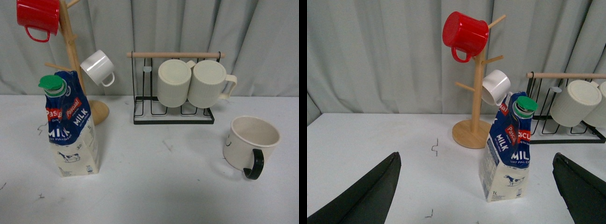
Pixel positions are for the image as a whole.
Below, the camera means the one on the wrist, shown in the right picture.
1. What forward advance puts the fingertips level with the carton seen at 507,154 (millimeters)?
Along where the gripper points, the separation between its tips and the carton seen at 507,154 is 153 millimeters.
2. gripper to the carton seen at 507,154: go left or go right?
To center on the carton seen at 507,154, the arm must translate right.
